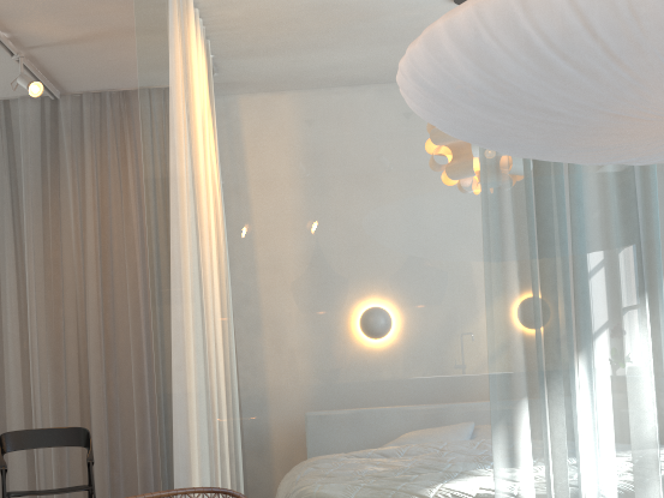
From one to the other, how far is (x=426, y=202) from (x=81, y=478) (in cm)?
369

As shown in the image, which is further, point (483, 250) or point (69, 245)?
point (69, 245)

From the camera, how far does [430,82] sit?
2191 millimetres

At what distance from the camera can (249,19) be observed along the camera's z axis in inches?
139

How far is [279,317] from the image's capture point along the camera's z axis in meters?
3.41

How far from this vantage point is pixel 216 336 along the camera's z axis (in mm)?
3406

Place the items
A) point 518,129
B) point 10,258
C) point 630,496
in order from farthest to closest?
point 10,258, point 630,496, point 518,129

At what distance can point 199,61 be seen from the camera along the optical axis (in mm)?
3509

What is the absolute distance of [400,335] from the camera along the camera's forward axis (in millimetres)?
3410

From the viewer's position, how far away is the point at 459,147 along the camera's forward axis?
348 cm

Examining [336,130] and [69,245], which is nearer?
[336,130]

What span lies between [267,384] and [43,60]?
3177 millimetres

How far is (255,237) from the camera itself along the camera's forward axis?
344 centimetres

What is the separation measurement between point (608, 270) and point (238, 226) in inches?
46.8

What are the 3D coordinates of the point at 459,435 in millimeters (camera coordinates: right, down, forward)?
(405, 593, 3373)

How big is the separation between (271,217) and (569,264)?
37.9 inches

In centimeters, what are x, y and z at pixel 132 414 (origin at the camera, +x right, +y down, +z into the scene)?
(-120, 100, 631)

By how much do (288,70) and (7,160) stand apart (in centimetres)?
351

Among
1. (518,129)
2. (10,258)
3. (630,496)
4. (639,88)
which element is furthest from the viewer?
(10,258)

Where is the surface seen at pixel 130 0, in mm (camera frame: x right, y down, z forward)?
(-951, -1164, 5058)

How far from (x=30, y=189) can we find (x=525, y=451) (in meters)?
4.04

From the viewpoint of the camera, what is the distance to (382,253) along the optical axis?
3.44m
